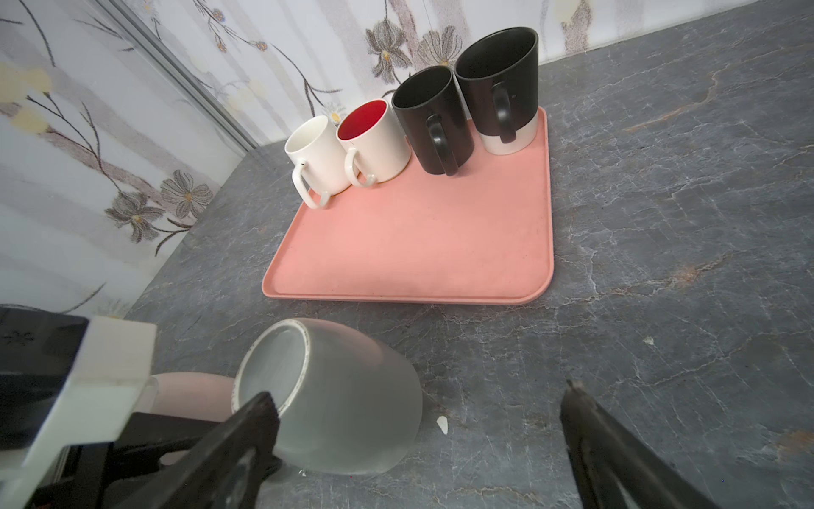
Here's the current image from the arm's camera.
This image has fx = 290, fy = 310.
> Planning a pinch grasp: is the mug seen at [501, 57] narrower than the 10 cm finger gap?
Yes.
